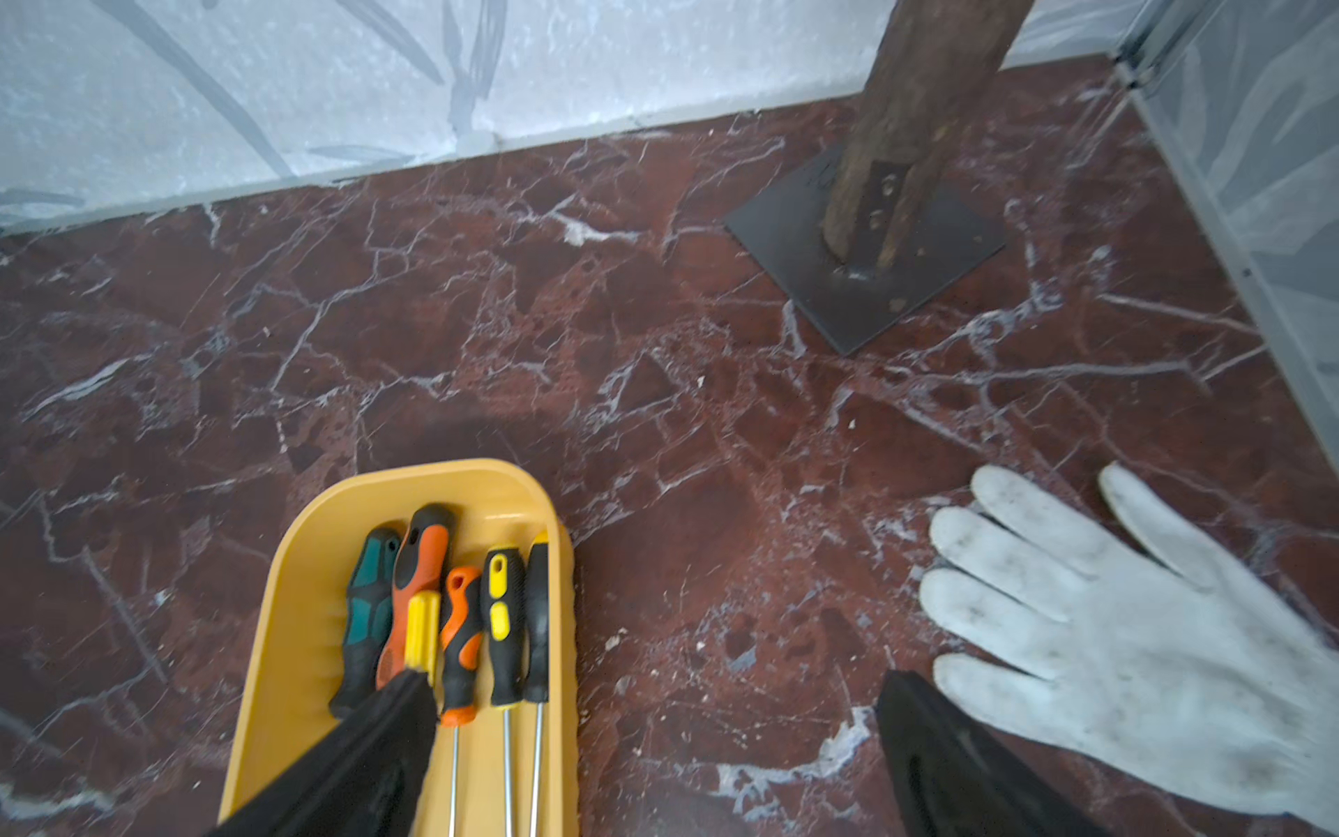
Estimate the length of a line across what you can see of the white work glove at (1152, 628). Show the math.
Real span: about 12.7 cm
Endpoints: (1103, 762), (1191, 523)
Span in the image = sqrt((1191 - 1103)^2 + (762 - 523)^2) = 255 px
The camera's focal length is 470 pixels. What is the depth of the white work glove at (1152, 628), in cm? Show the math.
Depth = focal length * real span / span in the image = 470 * 12.7 / 255 = 23.4 cm
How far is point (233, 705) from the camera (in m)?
0.302
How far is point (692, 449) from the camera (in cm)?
31.6
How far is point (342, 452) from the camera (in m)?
0.354
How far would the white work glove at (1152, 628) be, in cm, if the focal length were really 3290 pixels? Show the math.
Depth = focal length * real span / span in the image = 3290 * 12.7 / 255 = 163.9 cm
